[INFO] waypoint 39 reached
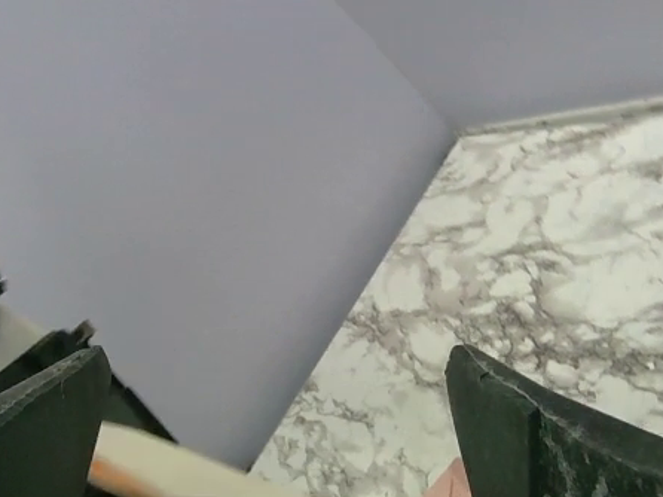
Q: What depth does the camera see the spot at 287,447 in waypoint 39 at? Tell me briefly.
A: Around 82.0 cm.
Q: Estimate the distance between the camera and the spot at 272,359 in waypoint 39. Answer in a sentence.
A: Its depth is about 90.6 cm.
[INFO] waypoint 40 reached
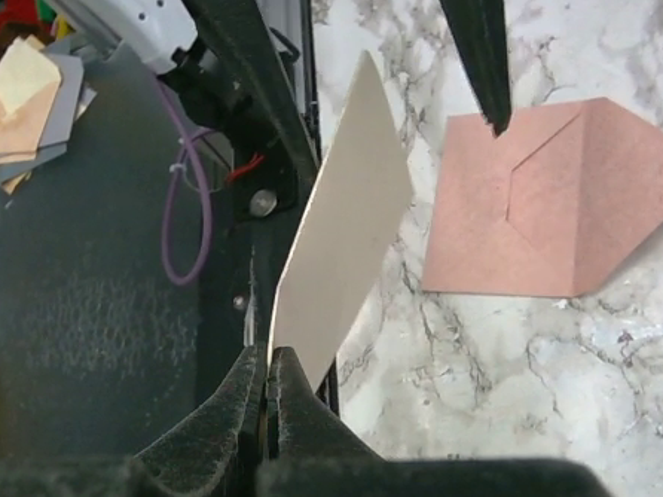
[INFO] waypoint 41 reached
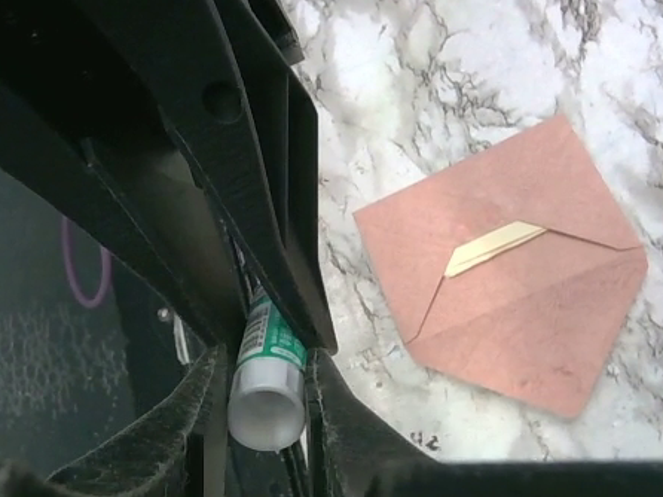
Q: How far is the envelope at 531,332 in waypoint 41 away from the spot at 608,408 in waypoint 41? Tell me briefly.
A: Straight line: 6.3 cm.
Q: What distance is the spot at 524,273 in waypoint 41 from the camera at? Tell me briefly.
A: About 40.0 cm.
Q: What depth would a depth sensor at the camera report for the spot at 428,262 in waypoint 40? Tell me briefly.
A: Approximately 47.6 cm.
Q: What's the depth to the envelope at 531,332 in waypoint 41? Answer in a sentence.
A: It's 37.9 cm away.
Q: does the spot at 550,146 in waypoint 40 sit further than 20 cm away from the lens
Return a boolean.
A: True
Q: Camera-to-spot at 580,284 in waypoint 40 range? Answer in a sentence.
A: It's roughly 41.8 cm from the lens.
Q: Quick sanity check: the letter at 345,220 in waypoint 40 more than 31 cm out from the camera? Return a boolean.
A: False
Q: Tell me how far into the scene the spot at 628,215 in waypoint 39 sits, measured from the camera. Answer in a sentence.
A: The camera is 65.2 cm from the spot at 628,215 in waypoint 39.
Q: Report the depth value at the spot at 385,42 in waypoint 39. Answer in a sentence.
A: It's about 94.5 cm away.
